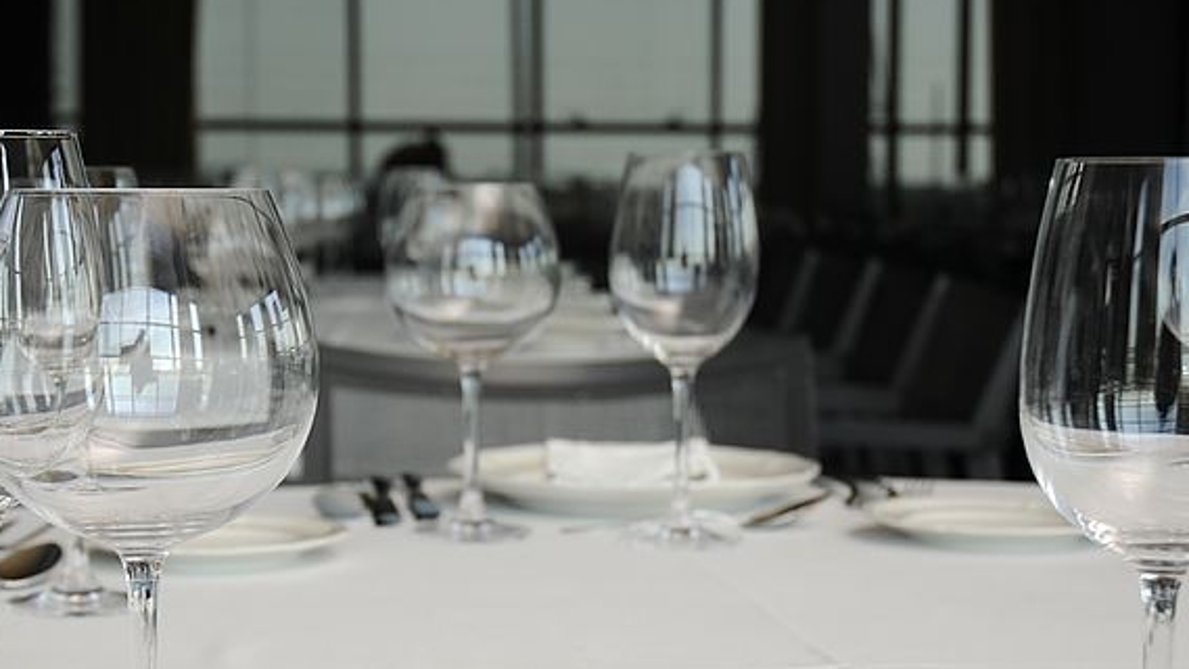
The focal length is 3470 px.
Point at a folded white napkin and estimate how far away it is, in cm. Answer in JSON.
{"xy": [623, 463], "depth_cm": 209.0}
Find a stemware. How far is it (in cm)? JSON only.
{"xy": [1162, 421], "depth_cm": 110.1}
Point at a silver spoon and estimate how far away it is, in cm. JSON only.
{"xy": [5, 578], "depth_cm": 172.5}
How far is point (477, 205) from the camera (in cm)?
199.2
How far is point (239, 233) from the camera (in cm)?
110.5
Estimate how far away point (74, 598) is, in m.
1.689
